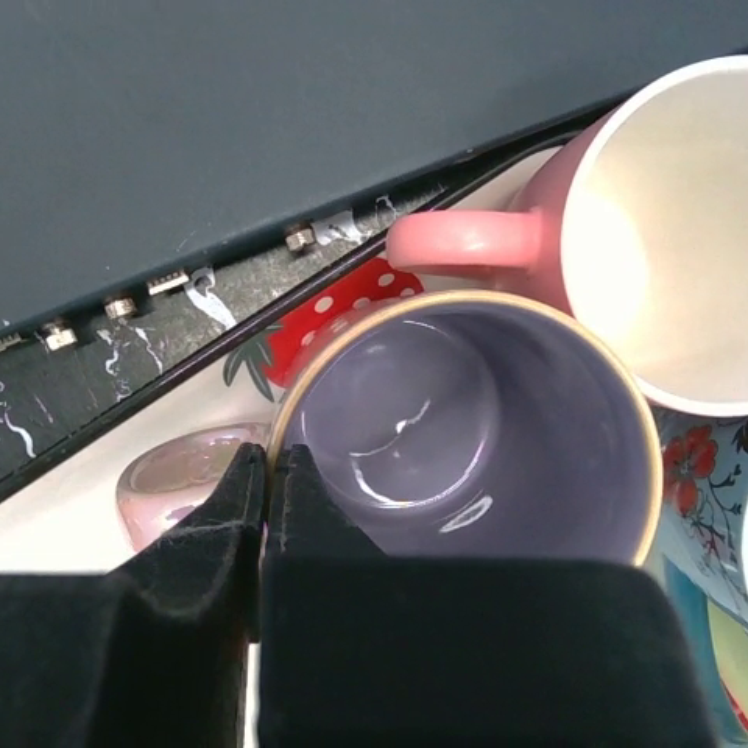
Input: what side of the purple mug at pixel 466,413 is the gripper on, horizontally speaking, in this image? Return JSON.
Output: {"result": "left"}
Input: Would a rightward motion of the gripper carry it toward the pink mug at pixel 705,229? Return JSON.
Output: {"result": true}
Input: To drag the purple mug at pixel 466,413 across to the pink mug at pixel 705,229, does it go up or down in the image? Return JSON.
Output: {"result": "up"}
